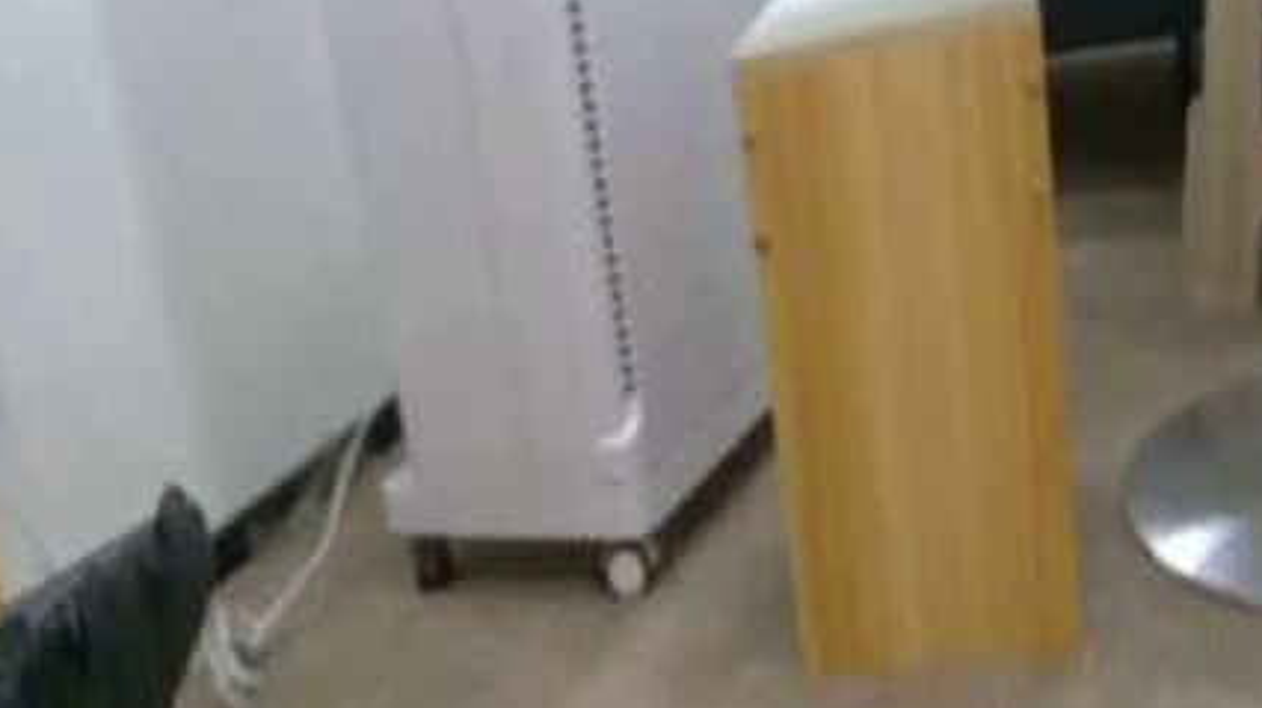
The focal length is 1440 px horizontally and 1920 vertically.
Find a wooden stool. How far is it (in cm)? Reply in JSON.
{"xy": [896, 108], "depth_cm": 105.9}
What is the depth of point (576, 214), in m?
1.298
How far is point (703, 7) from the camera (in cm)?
144.7
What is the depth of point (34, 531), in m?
1.418
